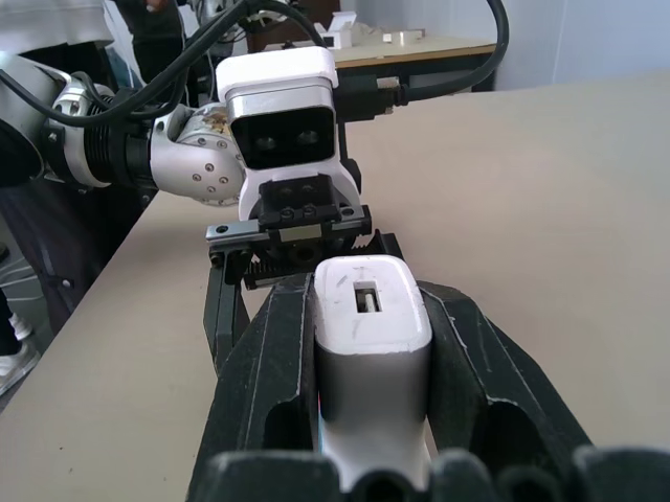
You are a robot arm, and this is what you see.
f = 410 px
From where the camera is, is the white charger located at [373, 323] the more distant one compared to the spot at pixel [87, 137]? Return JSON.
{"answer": false}
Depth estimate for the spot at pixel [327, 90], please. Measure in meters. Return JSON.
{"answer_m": 0.160}
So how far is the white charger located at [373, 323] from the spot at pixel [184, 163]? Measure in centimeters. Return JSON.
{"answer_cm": 23.9}
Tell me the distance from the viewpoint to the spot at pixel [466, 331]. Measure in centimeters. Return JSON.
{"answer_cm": 7.0}
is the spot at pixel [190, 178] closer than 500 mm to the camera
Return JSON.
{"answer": true}
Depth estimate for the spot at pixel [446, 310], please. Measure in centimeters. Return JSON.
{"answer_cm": 7.6}
